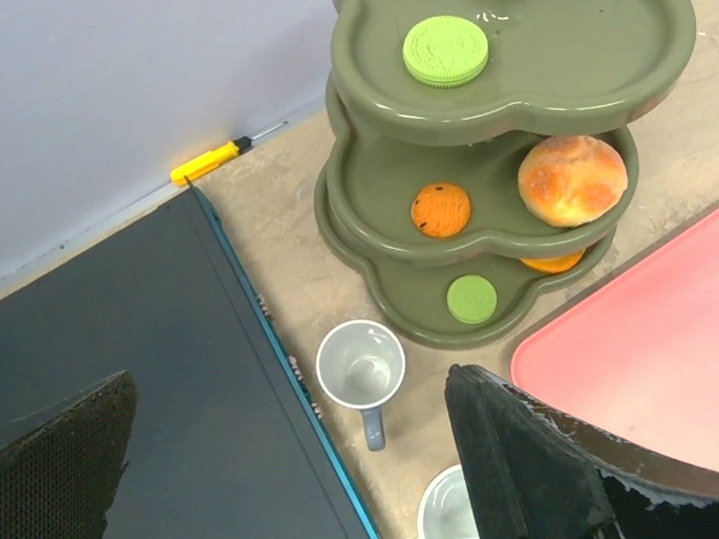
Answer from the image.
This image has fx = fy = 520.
Ignore everything else; how wide is the orange round near 441,206? Don't use digits.
four centimetres

Pick the nearer of the bun near 573,175 and the green round near 445,40.
the green round

In this picture, how far from the camera is the yellow-handled screwdriver? Don't use digits.
fifty-nine centimetres

What distance is there between the green round near 445,40 and the yellow-handled screwdriver near 218,157? Don't use digits.
thirty-seven centimetres

